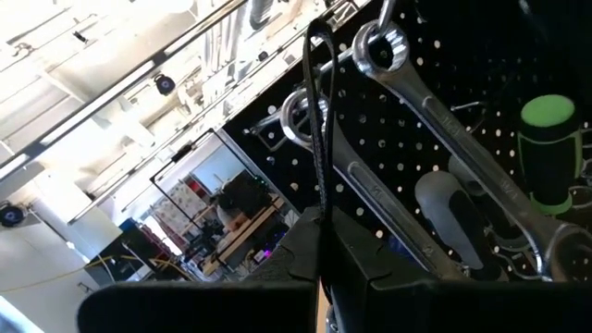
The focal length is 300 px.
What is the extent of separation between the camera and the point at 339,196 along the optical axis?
0.223 meters

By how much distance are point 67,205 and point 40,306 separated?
1.191m

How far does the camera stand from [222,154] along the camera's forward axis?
3.647 m

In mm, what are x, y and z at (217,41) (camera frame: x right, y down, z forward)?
(-935, -1492, 3480)

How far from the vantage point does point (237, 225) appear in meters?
3.123

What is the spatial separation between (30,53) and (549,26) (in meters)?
3.705

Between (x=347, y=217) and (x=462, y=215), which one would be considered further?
(x=462, y=215)

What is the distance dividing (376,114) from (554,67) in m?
0.120

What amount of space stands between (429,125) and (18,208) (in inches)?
192.41

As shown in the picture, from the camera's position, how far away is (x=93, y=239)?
385.1cm

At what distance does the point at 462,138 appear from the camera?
0.399 feet

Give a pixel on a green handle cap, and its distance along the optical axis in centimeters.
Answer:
(549, 147), 16.6 centimeters

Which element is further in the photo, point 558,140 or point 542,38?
point 542,38

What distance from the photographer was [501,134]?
0.239 meters

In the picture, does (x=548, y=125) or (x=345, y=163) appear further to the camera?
(x=548, y=125)

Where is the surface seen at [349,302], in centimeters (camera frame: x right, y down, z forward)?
(1.3, 3.3, 7.3)

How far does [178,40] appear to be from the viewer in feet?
9.918

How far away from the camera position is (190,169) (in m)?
3.613
